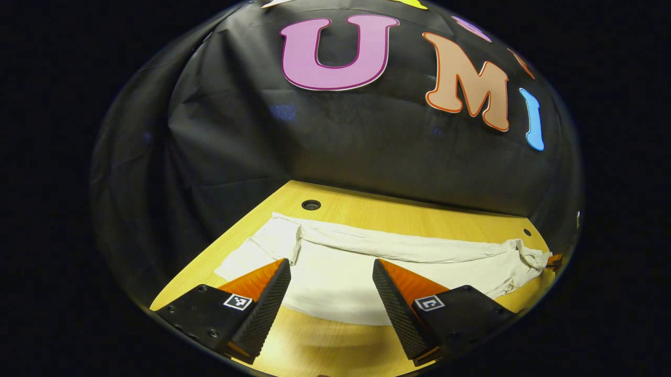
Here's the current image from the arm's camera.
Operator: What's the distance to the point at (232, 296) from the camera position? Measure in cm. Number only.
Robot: 6.4
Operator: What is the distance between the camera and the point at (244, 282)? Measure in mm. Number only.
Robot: 90
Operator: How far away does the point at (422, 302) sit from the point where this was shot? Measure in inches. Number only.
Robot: 2.5
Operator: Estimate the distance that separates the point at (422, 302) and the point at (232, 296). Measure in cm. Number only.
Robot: 10.7
